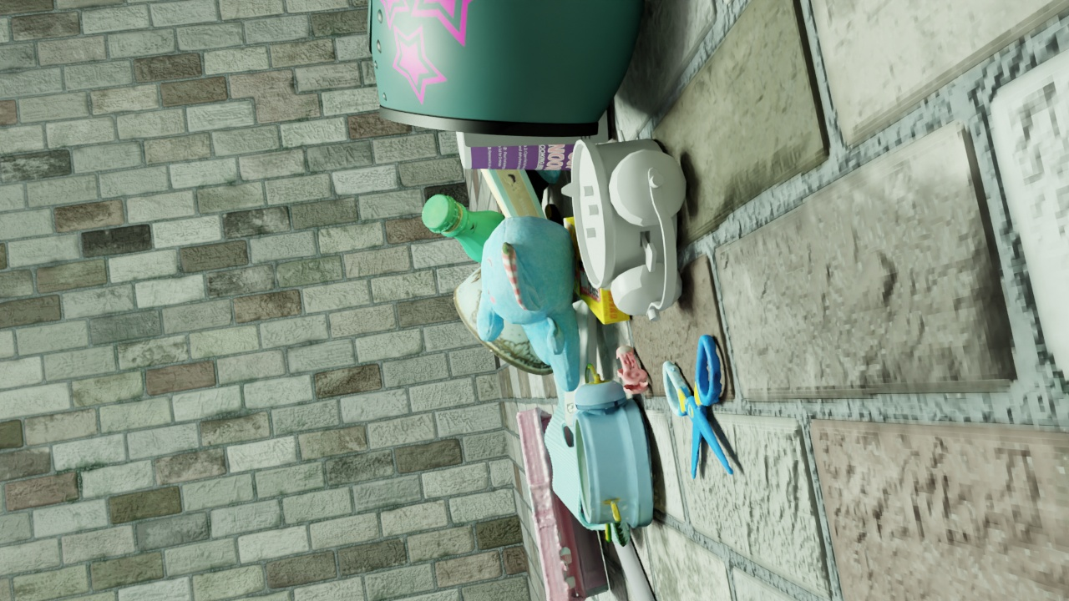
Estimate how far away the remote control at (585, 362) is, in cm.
81.7
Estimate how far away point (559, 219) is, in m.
0.899
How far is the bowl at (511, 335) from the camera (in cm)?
92.4
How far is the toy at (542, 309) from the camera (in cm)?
76.1
